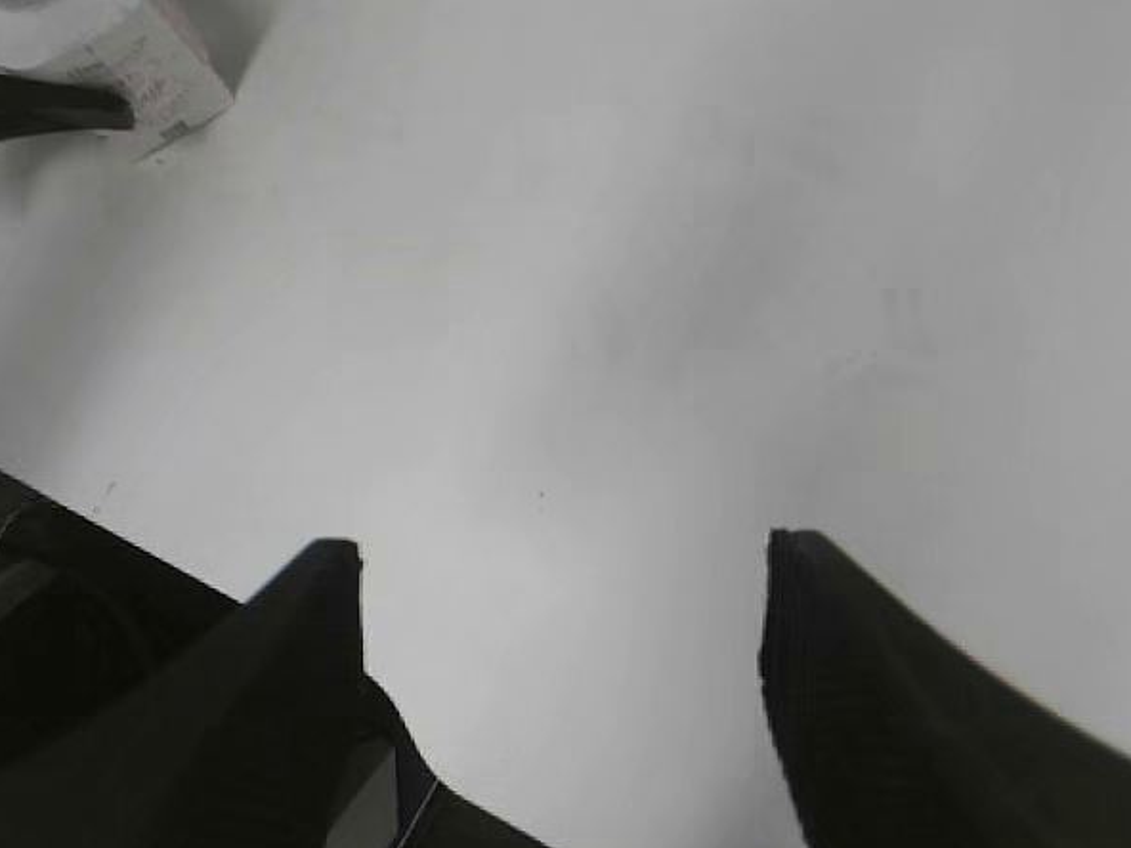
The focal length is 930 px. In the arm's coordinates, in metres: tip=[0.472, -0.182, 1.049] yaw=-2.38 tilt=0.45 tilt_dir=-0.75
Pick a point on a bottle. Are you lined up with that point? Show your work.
Bottle: at (104, 48)
Going straight down, the gripper lands at: (571, 480)
Gap right in the picture ≈ -0.155 m
Gap up in the picture ≈ 0.149 m
Picture right, in the arm's axes = (cos(yaw), sin(yaw)) = (cos(-2.38), sin(-2.38)) = (-0.724, -0.690)
Picture up, in the arm's axes = (-sin(yaw), cos(yaw)) = (0.690, -0.724)
Move = gap right × picture right + gap up × picture up = -0.155 × (-0.724, -0.690) + 0.149 × (0.690, -0.724) = (0.215, -0.001) m
Target = tip + move = (0.472, -0.182) + (0.215, -0.001) = (0.687, -0.183) m
Distance to move = √(0.215² + (-0.001)²) = 0.215 m
Lined up (within 0.02 m)? 0.215 ≥ 0.02, so no
